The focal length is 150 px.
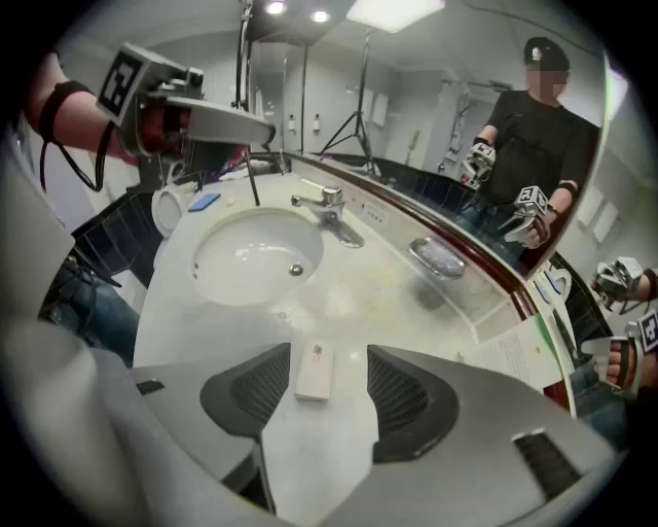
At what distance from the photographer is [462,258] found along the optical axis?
9.40 inches

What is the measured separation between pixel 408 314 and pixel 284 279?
1.254 ft

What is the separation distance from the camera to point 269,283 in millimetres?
465

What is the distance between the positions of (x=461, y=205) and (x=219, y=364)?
2.866 metres

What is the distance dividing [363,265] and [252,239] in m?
0.409

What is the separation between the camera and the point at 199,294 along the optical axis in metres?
0.237

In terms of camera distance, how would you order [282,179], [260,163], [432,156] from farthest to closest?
[432,156]
[260,163]
[282,179]

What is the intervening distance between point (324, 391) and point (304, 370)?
1.35 inches

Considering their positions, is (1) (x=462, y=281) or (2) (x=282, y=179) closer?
(1) (x=462, y=281)

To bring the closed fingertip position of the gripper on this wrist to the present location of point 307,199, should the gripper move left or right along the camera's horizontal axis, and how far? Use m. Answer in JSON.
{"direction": "left", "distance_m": 0.057}

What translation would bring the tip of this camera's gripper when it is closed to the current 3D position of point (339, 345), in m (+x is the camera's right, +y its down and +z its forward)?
(0.018, 0.064, 0.105)

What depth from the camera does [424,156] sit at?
1.393 m

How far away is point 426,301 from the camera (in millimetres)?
282

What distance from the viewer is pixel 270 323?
8.77 inches

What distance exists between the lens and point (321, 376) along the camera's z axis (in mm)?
161

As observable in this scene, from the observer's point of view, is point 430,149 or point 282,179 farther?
point 430,149

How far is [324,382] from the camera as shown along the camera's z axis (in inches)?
6.11

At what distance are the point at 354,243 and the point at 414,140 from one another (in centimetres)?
191.7

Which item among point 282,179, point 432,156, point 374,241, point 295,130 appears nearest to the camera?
point 374,241

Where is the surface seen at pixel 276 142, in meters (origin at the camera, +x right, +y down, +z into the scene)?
(-0.574, -1.259, 1.279)

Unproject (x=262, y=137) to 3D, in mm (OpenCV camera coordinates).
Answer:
(-63, -116, 109)

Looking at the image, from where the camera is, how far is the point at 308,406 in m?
0.148

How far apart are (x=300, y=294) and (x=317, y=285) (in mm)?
37

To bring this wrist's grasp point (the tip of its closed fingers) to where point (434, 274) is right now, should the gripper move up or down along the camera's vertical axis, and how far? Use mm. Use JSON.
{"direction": "up", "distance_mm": 39}

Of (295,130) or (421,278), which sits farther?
(295,130)

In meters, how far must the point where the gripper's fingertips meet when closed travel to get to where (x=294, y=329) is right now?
0.133

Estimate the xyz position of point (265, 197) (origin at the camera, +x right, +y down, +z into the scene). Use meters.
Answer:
(-0.287, -0.296, 0.603)
